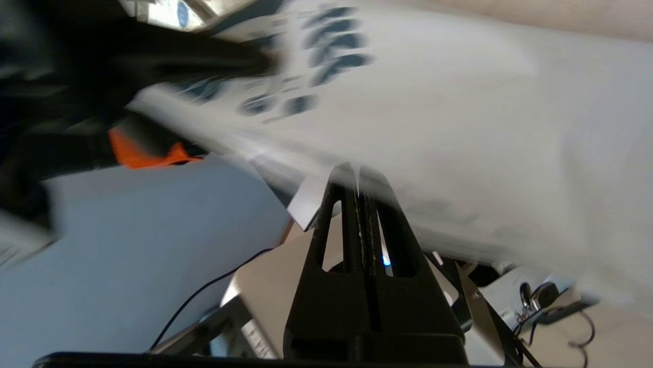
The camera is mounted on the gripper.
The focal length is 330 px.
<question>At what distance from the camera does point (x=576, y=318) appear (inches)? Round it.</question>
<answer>34</answer>
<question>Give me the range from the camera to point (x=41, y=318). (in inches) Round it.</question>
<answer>34</answer>
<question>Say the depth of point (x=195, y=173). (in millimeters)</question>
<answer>988</answer>
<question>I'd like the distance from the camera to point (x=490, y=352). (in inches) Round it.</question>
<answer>15</answer>
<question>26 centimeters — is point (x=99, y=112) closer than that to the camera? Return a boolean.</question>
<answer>true</answer>
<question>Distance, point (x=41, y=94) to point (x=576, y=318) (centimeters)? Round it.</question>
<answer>113</answer>
